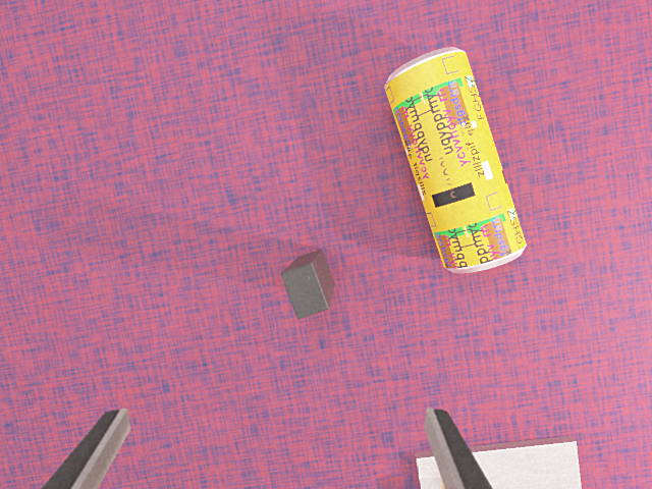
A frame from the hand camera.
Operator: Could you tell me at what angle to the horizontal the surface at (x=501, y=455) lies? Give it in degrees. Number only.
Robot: 1
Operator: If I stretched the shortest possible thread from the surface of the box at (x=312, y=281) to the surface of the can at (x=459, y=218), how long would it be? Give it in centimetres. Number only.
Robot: 8
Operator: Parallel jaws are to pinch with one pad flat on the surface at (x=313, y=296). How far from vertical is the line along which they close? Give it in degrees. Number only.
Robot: 0
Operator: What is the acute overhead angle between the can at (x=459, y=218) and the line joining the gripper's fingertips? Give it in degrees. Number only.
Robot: 70
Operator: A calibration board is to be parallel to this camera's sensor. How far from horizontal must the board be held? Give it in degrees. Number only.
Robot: 7
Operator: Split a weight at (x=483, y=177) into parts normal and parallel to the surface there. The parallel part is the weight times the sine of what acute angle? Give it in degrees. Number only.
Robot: 16
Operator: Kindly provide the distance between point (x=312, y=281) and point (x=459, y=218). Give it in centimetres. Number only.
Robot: 10
